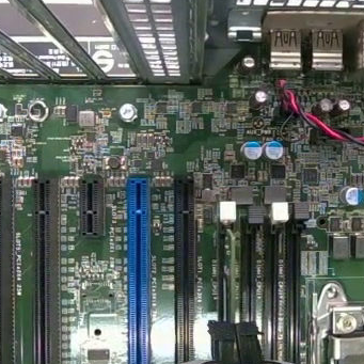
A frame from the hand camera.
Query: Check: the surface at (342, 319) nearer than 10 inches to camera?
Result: yes
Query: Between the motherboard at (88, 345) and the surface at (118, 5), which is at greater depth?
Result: motherboard at (88, 345)
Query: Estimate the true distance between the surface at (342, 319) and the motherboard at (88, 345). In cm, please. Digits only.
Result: 11.6
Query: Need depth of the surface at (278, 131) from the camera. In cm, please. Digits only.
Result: 19.2
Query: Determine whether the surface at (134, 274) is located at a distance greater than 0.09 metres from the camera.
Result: yes
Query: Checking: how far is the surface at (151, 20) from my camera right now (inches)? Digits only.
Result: 4.6
